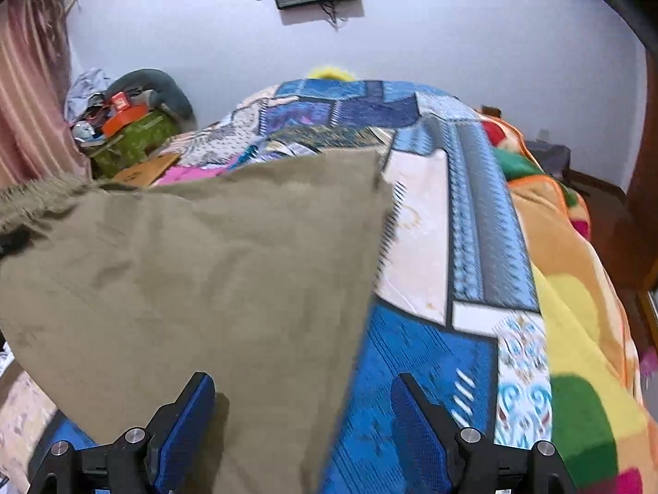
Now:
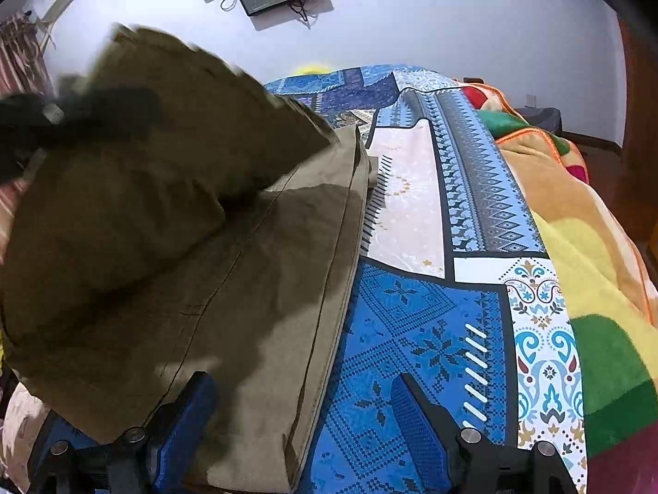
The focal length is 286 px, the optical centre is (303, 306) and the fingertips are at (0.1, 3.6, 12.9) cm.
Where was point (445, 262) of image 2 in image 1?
[446, 307]
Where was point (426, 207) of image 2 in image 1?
[434, 246]
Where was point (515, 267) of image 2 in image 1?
[509, 320]
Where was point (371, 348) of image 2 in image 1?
[373, 387]
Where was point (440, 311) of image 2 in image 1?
[436, 356]
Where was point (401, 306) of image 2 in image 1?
[402, 347]
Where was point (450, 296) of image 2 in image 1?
[447, 342]
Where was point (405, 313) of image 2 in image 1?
[405, 355]
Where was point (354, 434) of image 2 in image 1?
[354, 464]
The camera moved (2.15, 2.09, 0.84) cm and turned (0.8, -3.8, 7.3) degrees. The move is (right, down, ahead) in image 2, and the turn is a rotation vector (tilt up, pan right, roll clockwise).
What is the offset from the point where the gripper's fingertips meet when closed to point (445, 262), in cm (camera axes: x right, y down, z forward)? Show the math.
Same point in image 1: (446, 307)
Lens distortion: too large to triangulate
Depth ≈ 19.1 cm
Right of the camera ≈ 10.5 cm
Down from the camera ≈ -3.2 cm
From the fingertips = (right, down, depth) − fingertips = (10.5, -3.2, 19.1) − (0.1, 3.6, 12.9) = (10.4, -6.8, 6.2) cm
Between the fingers? no
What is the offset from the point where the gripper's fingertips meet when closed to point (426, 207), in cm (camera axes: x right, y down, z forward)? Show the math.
Same point in image 1: (434, 246)
Lens distortion: too large to triangulate
Depth ≈ 24.5 cm
Right of the camera ≈ 11.8 cm
Down from the camera ≈ -9.5 cm
From the fingertips = (right, down, depth) − fingertips = (11.8, -9.5, 24.5) − (0.1, 3.6, 12.9) = (11.7, -13.1, 11.6) cm
Between the fingers? no
